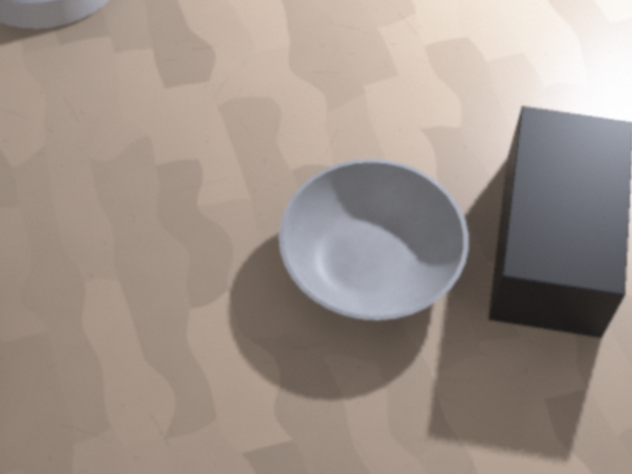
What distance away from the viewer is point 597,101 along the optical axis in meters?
0.818

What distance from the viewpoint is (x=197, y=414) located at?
68.3cm

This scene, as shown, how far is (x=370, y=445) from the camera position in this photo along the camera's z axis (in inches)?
26.50

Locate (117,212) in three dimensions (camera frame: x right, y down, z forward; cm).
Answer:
(-13.9, -1.7, 76.3)

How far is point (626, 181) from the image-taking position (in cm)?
70.9

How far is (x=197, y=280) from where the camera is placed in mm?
734

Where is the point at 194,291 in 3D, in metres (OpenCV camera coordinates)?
(-0.082, 0.036, 0.730)

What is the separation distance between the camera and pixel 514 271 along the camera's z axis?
0.672 meters

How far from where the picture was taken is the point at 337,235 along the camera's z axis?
750mm

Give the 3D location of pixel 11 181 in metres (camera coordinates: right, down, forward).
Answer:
(-0.217, -0.040, 0.776)

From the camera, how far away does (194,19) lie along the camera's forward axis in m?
0.858

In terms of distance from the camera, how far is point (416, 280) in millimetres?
730
